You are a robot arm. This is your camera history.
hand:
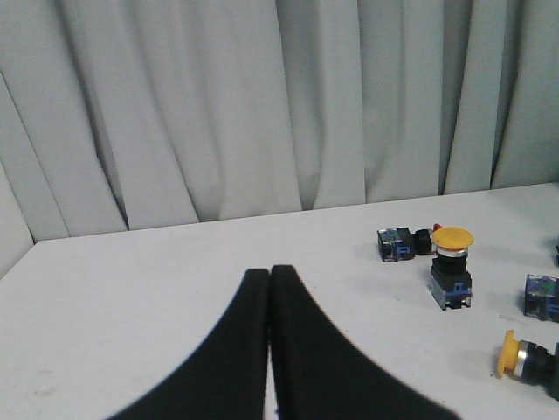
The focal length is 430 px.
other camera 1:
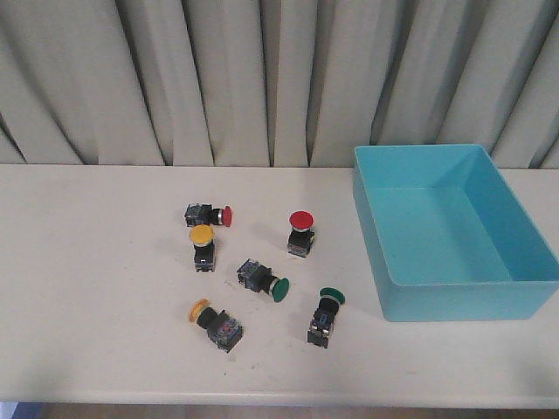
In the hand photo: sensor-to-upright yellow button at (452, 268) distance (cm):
40.8
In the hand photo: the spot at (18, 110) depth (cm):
55.3
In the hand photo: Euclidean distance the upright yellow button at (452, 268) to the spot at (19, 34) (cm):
54.6
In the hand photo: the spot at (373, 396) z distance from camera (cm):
6.6
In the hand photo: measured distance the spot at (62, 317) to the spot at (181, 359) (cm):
16.7
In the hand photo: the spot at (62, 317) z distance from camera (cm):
47.0
